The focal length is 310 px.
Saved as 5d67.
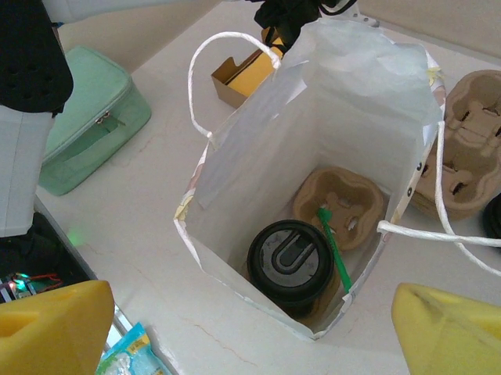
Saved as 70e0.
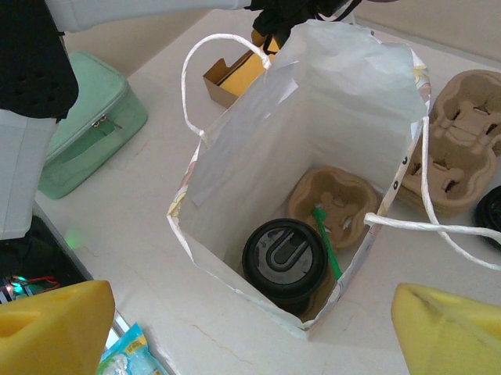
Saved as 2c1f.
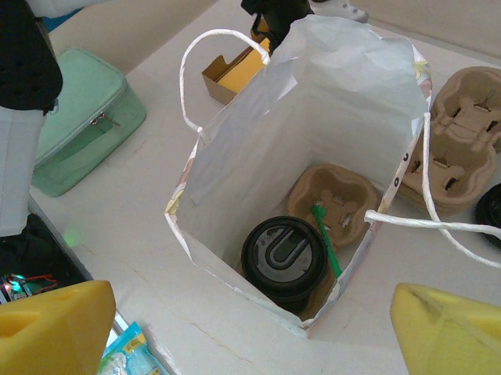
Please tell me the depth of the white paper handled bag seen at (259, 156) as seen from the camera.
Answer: Close to 12.4 in.
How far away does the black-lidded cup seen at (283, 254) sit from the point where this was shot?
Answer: The depth is 12.2 in.
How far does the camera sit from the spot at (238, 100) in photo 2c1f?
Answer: Roughly 9.3 in from the viewpoint.
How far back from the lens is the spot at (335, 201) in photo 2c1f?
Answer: It's roughly 17.6 in from the lens.
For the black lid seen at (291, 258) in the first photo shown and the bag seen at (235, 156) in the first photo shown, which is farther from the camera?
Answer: The black lid is the more distant one.
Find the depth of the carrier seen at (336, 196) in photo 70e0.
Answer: Estimated at 17.8 in.
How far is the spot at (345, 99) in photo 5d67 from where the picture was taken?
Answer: Looks like 12.2 in.
